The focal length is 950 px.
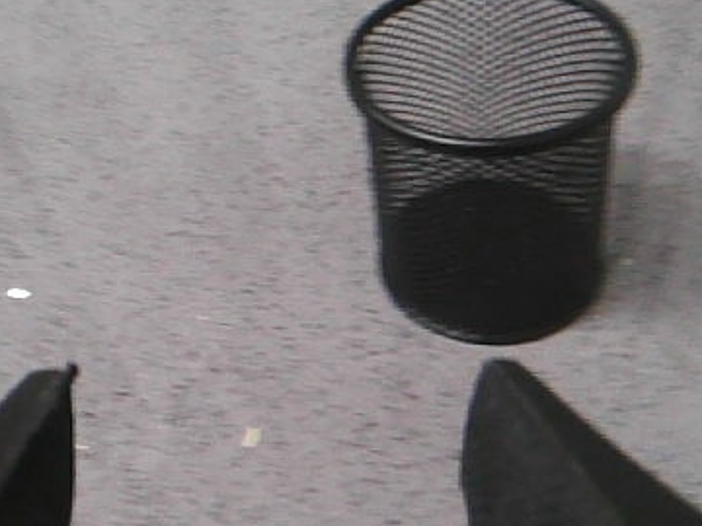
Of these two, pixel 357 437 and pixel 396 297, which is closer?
pixel 357 437

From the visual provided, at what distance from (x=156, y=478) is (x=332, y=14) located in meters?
0.27

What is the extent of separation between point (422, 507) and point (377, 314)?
77mm

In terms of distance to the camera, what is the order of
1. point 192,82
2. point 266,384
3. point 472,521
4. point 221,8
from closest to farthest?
point 472,521 → point 266,384 → point 192,82 → point 221,8

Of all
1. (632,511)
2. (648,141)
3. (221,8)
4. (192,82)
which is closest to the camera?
(632,511)

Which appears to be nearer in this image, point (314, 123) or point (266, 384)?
point (266, 384)

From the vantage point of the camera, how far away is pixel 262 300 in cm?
36.3

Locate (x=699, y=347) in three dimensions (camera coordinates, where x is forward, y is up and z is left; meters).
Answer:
(0.333, -0.027, -0.115)

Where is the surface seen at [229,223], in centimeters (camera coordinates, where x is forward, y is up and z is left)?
(39.3, 1.6, 5.1)

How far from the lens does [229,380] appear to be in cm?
33.9

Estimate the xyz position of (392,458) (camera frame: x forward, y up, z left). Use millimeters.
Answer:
(314, -62, -13)

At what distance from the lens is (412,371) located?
337 mm

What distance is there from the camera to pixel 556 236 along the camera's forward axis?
1.027ft

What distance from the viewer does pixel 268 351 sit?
34.7 centimetres

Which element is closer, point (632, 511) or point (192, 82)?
point (632, 511)

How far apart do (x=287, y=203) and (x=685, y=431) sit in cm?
17.2

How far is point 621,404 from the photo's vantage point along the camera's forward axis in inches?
12.67

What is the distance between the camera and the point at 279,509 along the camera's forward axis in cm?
30.5

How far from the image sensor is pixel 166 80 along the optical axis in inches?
18.29

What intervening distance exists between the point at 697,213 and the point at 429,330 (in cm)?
11.5

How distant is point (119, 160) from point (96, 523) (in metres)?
0.18

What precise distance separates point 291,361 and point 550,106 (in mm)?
128

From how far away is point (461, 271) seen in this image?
32.3cm
